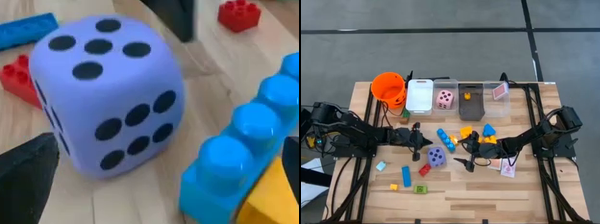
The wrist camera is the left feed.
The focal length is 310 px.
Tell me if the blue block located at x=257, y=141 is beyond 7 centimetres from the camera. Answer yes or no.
Yes
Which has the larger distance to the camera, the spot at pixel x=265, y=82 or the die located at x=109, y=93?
spot at pixel x=265, y=82
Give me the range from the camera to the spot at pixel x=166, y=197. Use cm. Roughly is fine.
21
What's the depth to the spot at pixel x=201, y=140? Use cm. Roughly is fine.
24
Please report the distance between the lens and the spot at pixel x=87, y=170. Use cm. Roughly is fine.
19
